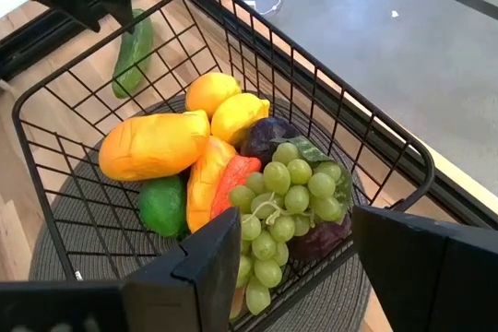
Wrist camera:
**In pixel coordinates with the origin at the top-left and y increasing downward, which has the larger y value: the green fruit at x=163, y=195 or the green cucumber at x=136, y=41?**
the green fruit

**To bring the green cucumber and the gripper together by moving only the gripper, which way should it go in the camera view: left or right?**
left

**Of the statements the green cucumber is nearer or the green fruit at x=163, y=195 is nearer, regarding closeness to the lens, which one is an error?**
the green cucumber is nearer

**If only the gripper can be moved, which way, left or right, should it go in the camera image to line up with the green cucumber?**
left

